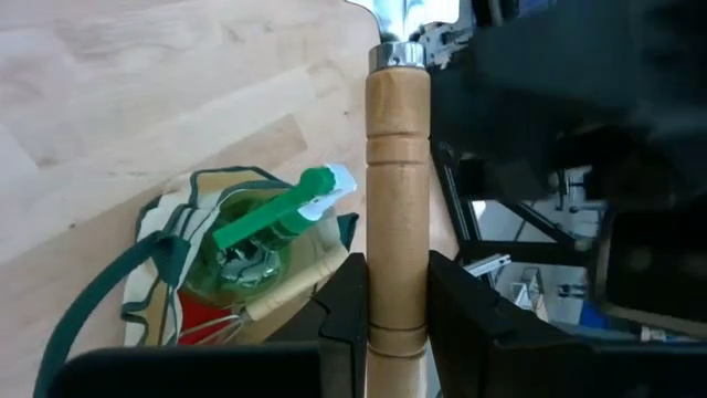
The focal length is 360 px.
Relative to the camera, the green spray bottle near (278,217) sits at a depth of 19.9 centimeters.
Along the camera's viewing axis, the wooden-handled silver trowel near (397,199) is 8.7 centimeters out.
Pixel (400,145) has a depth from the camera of 8.6 centimeters.
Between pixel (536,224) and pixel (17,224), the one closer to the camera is pixel (17,224).
